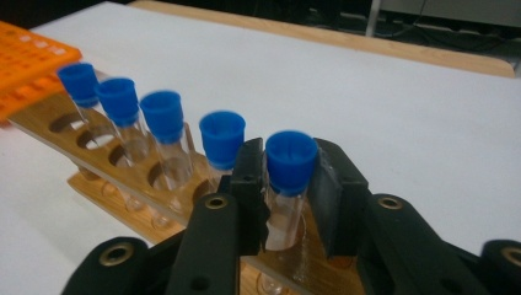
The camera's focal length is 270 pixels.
Q: If the blue-capped test tube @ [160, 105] were pushed to the right in the image, would it end up nearer the photo's centre?
A: Yes
Q: After a horizontal flip of this frame, like a selfie preview, where would the blue-capped test tube appear: left or right?
A: Right
